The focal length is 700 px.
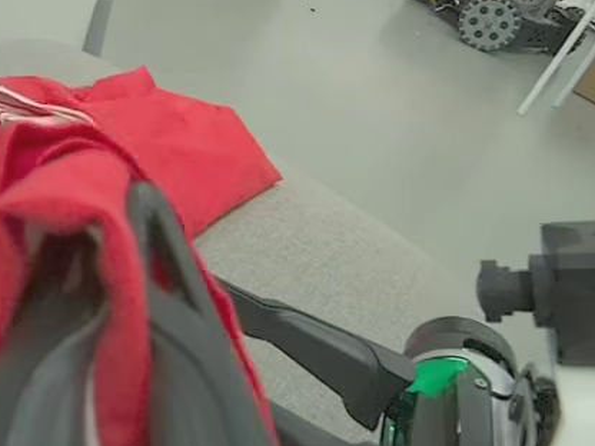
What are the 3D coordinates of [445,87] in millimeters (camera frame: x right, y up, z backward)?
(445, 427, -2350)

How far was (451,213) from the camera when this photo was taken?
1711mm

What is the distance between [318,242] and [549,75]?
89.30 inches

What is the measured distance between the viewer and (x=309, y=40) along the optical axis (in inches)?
87.70

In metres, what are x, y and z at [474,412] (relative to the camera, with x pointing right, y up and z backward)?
(0.048, -0.053, -0.222)

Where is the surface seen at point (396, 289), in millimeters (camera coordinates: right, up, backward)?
(71, -48, -570)

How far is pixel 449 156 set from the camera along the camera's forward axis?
1943mm

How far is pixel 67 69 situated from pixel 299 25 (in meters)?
1.808

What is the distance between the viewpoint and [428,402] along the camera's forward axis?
23.4cm

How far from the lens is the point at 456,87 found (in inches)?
94.07

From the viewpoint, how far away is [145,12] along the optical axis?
193.9 centimetres

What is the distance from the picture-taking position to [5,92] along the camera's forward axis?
17.86 inches

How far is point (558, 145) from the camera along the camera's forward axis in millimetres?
2311

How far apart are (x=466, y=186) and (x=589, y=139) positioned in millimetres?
807

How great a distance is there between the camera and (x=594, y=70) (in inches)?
108.01

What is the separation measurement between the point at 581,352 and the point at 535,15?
2.800 metres
